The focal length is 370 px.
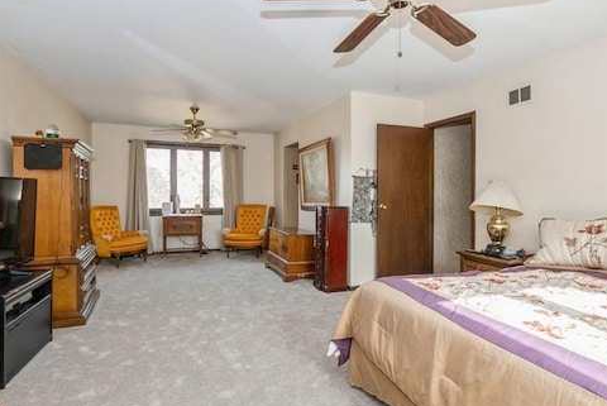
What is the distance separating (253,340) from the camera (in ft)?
9.45

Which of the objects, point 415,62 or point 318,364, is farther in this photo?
point 415,62

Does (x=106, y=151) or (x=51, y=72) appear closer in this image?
(x=51, y=72)

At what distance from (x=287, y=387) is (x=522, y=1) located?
2.82 meters

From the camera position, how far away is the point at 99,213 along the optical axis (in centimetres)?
601

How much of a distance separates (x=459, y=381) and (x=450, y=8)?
2.25 m

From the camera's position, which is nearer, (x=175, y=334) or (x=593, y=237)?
(x=593, y=237)

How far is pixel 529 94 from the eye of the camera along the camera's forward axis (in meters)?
3.26

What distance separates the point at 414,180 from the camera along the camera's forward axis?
4.51m

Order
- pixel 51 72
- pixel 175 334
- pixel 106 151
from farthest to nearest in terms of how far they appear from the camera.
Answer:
pixel 106 151, pixel 51 72, pixel 175 334

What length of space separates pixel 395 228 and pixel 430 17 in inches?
116

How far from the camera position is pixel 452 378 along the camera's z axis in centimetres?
139

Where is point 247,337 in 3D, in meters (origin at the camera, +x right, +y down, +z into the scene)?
(-0.44, 1.07, 2.96)

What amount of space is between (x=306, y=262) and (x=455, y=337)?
356 cm

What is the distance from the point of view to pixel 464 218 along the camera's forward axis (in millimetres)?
4943

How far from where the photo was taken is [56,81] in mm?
4187

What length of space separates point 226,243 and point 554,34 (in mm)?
5428

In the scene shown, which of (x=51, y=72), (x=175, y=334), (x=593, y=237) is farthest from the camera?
(x=51, y=72)

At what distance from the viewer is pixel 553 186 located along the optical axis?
3064 millimetres

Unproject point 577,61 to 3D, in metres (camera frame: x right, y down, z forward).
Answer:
(2.25, -1.16, 2.87)

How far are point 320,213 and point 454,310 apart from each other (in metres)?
2.91

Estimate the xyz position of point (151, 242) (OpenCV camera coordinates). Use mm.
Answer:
(-2808, 722, 6955)

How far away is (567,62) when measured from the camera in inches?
116
